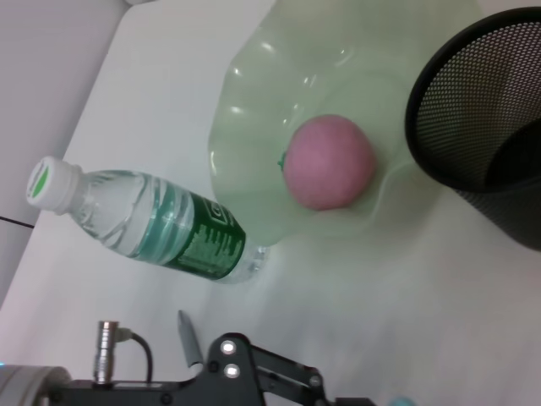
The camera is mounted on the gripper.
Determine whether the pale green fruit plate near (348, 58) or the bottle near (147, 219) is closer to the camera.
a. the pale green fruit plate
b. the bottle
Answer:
b
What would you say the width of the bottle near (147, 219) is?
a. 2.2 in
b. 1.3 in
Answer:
a
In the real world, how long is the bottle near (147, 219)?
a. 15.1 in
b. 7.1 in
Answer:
b
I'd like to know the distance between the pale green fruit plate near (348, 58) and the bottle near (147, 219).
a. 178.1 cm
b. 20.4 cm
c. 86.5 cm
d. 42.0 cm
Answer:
b
